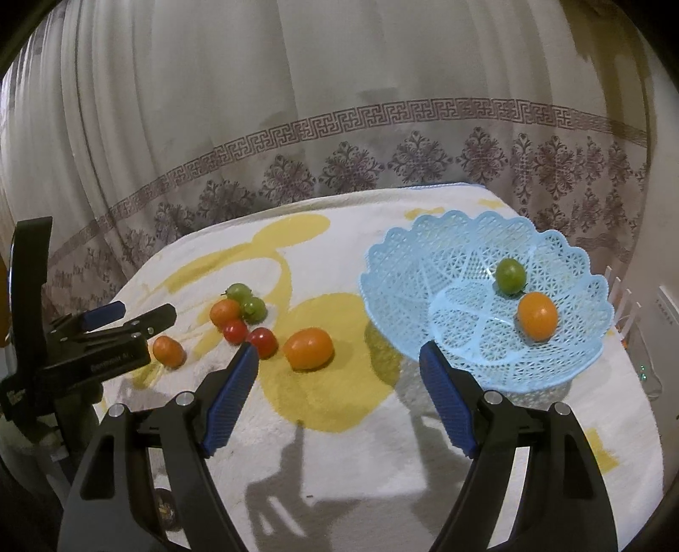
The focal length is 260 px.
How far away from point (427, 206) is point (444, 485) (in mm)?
372

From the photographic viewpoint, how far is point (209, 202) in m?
0.608

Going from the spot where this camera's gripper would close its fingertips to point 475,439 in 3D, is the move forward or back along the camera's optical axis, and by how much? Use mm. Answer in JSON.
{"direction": "back", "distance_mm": 71}

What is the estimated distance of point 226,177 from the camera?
54.7 cm

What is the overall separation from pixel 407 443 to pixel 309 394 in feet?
0.294

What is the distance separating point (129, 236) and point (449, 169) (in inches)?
33.53

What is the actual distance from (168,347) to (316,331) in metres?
0.172

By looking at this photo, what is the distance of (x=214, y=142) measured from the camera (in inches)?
19.34

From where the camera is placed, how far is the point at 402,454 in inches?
5.47

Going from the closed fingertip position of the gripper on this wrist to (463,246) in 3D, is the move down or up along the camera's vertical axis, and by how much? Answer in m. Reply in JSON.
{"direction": "up", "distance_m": 0.071}

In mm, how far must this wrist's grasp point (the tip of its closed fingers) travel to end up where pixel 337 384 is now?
86

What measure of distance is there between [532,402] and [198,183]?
0.743m

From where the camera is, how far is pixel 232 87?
424 mm

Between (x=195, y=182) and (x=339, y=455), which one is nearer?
(x=339, y=455)

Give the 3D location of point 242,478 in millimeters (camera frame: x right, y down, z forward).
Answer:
(-71, 150, 144)

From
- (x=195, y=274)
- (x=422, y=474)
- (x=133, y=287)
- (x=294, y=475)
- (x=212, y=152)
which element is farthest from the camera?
(x=212, y=152)

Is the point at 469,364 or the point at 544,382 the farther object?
the point at 469,364

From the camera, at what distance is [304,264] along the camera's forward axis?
35.6 cm

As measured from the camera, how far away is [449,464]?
4.79 inches

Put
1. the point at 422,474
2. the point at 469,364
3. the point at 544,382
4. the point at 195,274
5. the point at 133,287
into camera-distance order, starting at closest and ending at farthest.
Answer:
1. the point at 544,382
2. the point at 422,474
3. the point at 469,364
4. the point at 195,274
5. the point at 133,287

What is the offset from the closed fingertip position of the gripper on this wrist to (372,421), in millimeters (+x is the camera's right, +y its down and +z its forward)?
(25, 66, 37)

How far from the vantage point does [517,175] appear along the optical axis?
40.8 centimetres

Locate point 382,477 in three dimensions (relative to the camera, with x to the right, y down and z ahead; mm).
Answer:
(29, 128, 130)

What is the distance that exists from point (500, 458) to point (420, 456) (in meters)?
0.110

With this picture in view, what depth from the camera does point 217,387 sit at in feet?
0.264

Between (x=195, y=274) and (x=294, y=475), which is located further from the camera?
(x=195, y=274)

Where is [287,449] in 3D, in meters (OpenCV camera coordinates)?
(-0.037, 0.127, 0.163)
